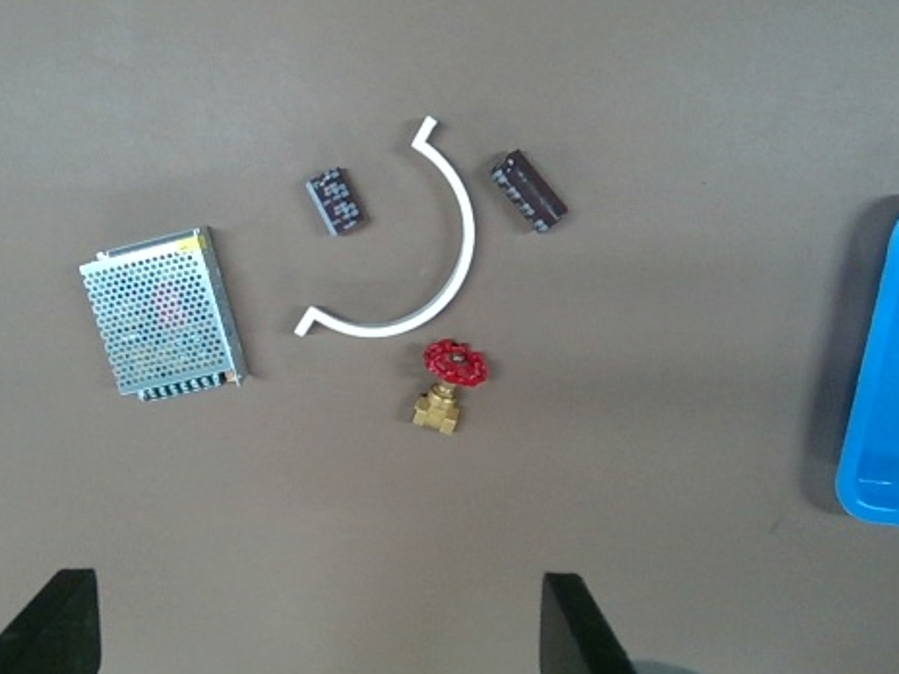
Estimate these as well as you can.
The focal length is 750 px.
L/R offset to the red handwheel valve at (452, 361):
Right 8 cm
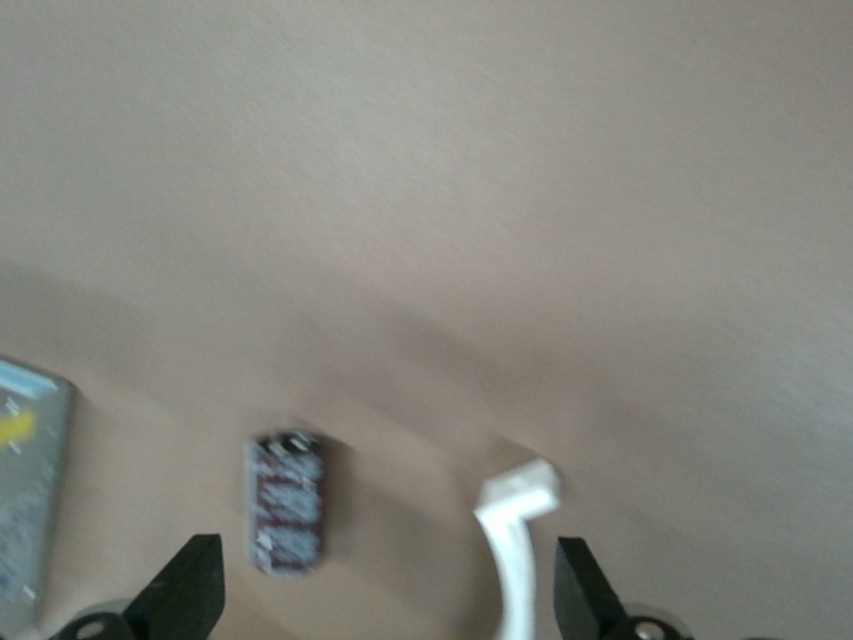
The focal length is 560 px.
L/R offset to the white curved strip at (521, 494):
Right 4 cm
